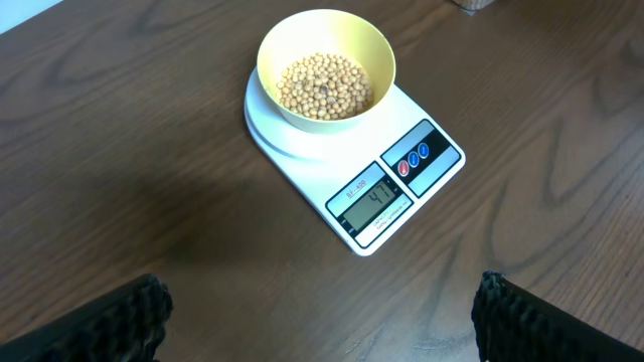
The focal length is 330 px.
* **distance camera to the scale at (322, 166):** 12in
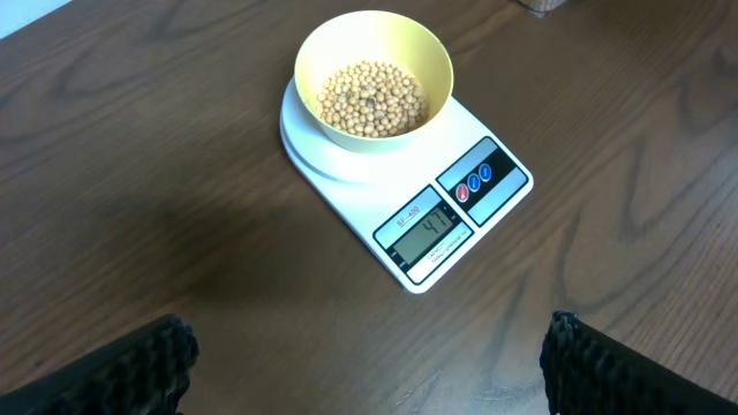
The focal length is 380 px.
* **distance camera to the surface at (693, 137):** 14in
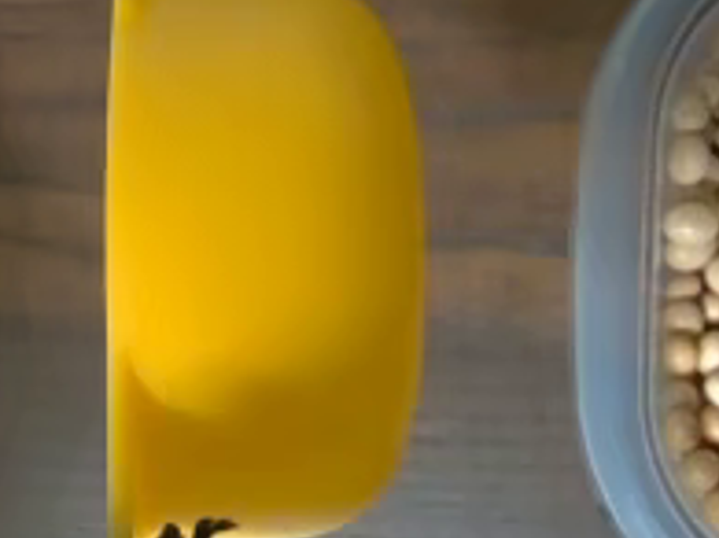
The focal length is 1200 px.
* **distance camera to the bright-yellow scoop at (263, 245):** 4in
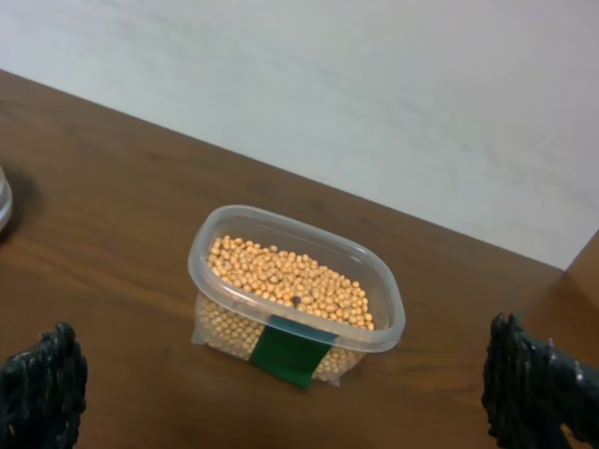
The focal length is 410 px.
* **distance camera to the tub at (293, 337):** 11in
